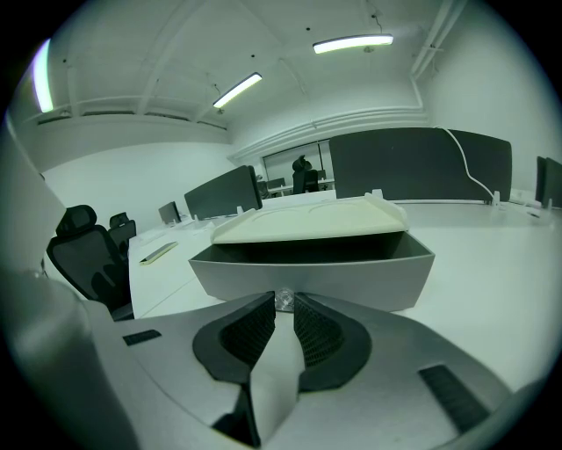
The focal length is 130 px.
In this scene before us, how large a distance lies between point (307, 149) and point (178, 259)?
147.05 inches

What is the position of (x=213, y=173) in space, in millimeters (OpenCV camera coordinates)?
(-1884, -1445, 3179)

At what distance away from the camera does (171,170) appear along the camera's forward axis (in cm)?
227.7

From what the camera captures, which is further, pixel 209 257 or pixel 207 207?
pixel 207 207

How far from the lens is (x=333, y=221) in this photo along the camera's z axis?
0.136 metres

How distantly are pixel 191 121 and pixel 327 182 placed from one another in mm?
3822

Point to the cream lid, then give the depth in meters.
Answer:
[307,224], 0.139 meters

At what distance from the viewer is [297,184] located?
1596 mm

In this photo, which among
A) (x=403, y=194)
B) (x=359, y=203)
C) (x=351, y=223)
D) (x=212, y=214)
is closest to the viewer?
(x=351, y=223)

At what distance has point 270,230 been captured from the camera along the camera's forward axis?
143 mm

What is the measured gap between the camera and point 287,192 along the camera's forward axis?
366.3 centimetres

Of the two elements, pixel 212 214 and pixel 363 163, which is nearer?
pixel 363 163

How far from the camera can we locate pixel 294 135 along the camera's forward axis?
2.827m

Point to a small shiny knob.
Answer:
(283, 300)

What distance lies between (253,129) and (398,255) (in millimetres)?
4365

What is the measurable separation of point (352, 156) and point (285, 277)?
0.439m

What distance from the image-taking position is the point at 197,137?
106.56 inches

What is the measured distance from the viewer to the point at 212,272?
0.127 metres

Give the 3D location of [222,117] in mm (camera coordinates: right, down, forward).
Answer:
(-1833, -3290, 3082)
